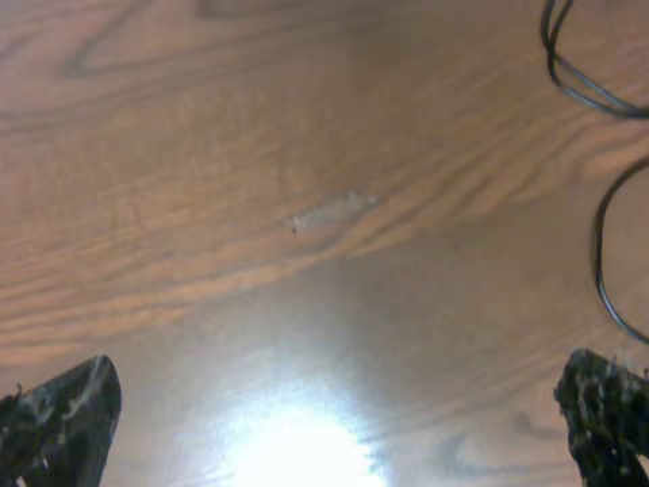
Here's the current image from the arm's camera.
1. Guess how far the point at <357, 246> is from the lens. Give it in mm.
394 millimetres
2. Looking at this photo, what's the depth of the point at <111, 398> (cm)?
9.3 centimetres
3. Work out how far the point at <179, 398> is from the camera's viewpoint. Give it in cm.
39.5 centimetres
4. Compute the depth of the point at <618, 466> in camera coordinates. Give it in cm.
8.1 centimetres
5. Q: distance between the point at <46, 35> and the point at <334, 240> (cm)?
32.5 centimetres
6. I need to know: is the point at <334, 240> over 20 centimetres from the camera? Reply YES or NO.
YES
